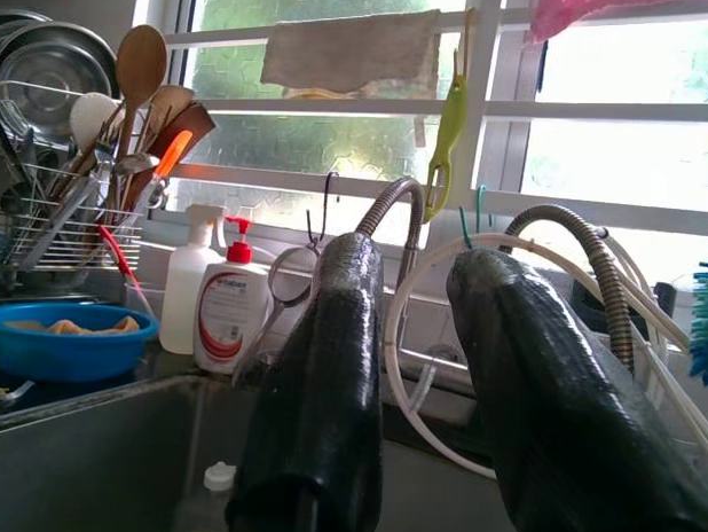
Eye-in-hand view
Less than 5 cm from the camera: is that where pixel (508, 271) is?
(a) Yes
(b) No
b
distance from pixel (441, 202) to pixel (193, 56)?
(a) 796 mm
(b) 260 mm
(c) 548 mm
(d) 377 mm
c
